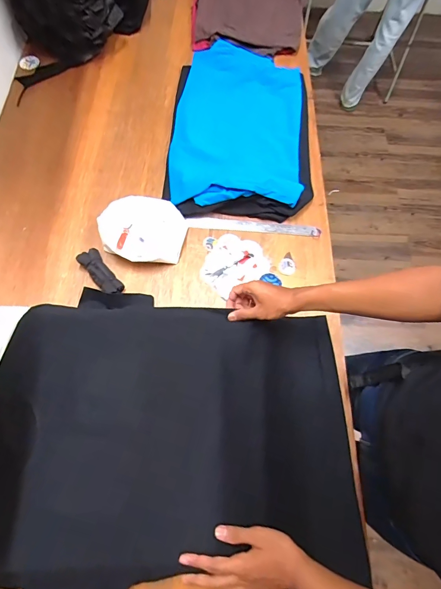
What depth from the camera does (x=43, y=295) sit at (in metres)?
0.76

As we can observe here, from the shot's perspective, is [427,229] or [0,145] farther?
[427,229]

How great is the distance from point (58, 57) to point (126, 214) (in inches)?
25.41

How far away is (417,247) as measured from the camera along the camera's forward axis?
5.777ft

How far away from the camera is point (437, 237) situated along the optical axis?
179.3 cm

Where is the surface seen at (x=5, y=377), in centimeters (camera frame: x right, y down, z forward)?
(-36.7, 14.0, 57.1)

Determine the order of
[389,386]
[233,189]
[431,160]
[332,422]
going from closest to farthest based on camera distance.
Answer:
[389,386] < [332,422] < [233,189] < [431,160]

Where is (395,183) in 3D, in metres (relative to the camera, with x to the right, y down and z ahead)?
(1.008, -0.637, 1.904)

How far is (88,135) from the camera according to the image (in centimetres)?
90.2

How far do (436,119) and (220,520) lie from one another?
104.69 inches

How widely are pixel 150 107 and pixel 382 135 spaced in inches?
67.96

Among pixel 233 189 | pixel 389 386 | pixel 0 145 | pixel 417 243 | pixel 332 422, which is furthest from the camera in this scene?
pixel 417 243

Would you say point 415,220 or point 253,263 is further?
point 415,220

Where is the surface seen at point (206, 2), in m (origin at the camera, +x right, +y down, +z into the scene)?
(-0.045, -0.963, 1.091)

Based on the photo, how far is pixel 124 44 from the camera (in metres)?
1.01

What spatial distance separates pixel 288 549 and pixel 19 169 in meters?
1.02

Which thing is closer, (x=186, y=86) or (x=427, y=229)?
(x=186, y=86)

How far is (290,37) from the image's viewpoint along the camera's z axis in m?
1.10

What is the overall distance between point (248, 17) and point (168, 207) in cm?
77.4

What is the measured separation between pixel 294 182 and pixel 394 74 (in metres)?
1.99

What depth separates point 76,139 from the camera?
35.42 inches

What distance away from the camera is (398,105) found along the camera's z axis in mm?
2174

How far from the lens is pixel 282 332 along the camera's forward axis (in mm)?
662
